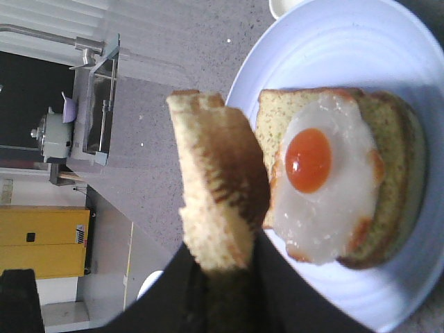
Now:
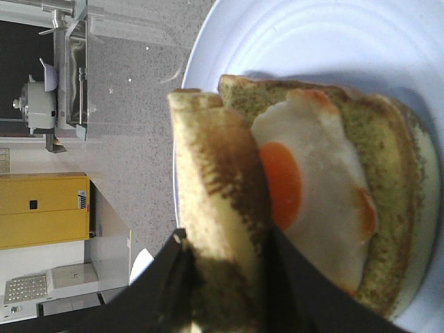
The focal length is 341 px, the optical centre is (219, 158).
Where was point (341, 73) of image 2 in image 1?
[356, 83]
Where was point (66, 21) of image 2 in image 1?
[95, 59]
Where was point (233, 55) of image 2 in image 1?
[269, 76]
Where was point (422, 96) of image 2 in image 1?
[412, 93]
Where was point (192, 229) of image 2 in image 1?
moved
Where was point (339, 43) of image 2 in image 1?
[355, 63]
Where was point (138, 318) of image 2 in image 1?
on the gripper
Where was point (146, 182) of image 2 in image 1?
[177, 189]
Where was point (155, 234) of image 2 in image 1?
hidden
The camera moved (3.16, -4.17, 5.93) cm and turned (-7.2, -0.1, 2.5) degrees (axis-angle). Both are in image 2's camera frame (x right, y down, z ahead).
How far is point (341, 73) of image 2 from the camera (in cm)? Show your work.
In image 1: (356, 83)
Lens distortion: small
With the camera's turn undone = (356, 83) rotated by (7.2, 0.1, -2.5) degrees = (357, 30)
Parallax in y = 30 - 73 = -43 px
Pixels from centre = 30 - 158 = -128 px
Depth = (focal length * move down - pixels from centre * move ahead) / parallax = (341 * (-4.17) - (-128) * 5.93) / (-43) = (-1421.97 - (-759.04)) / (-43) = -662.93 / (-43) = 15.4 cm
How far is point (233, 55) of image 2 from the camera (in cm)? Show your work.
In image 1: (269, 76)
Lens distortion: small
With the camera's turn undone = (269, 76) rotated by (7.2, 0.1, -2.5) degrees = (267, 27)
Parallax in x = 267 - 233 = 34 px
Pixels from centre = 267 - 219 = 48 px
Depth = (focal length * move right - pixels from centre * move ahead) / parallax = (341 * 3.16 - 48 * 5.93) / 34 = (1077.56 - 284.64) / 34 = 792.92 / 34 = 23.3 cm
